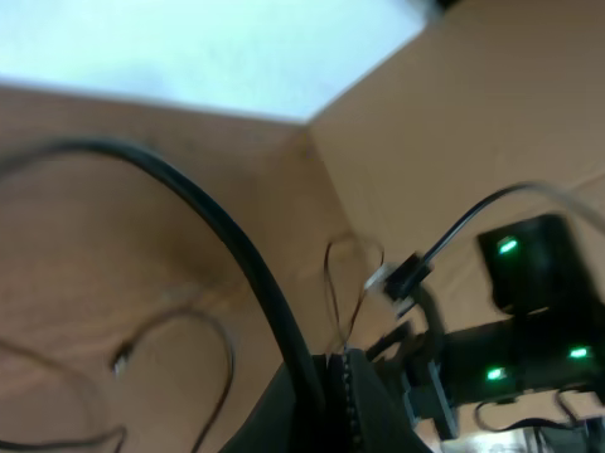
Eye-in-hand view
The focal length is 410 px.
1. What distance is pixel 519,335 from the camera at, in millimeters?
~292 mm
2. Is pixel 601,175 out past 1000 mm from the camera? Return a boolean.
False
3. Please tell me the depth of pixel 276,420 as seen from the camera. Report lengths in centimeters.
~6.3 cm
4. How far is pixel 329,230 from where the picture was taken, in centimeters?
~91.6 cm
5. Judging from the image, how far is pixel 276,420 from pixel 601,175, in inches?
~31.6 in
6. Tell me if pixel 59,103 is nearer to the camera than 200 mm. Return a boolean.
False
